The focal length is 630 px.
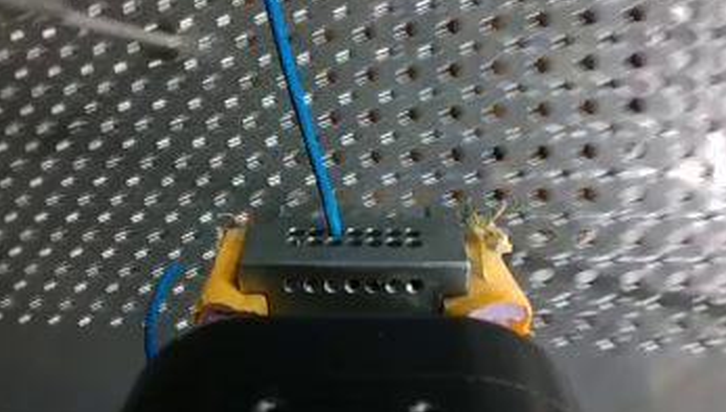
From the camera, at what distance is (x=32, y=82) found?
1.157 ft

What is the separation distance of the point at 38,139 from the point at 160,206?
8.1cm

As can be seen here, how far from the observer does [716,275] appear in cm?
29.5

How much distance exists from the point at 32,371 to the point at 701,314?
37.1 cm

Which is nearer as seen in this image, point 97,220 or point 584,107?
point 584,107

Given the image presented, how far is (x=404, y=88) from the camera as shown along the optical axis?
312 millimetres

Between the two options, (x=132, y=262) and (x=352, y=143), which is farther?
(x=132, y=262)

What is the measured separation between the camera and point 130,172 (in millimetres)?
348

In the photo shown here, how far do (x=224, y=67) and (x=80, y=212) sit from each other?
12.0cm

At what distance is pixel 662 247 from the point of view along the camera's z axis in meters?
0.298

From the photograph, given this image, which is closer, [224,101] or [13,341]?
[224,101]

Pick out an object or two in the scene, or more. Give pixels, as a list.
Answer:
- connector (354, 260)
- blue cable (298, 90)

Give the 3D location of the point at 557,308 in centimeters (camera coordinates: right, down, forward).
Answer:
(9.6, 5.1, 31.1)

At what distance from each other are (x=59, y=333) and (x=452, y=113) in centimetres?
26.1

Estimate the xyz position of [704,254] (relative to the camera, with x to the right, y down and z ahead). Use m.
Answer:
(0.158, 0.022, 0.295)

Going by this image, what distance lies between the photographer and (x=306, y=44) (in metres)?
0.319

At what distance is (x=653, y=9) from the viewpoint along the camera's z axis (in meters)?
0.286

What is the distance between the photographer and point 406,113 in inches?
12.47
